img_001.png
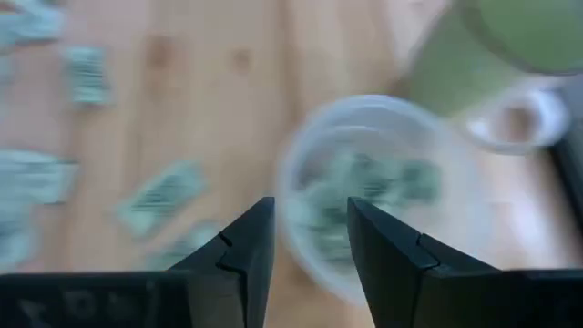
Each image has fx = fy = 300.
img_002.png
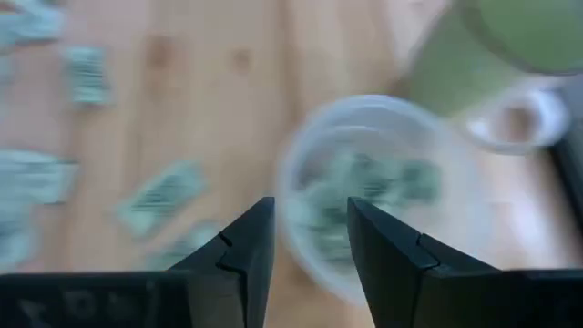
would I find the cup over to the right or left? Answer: right
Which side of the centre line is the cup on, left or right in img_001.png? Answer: right
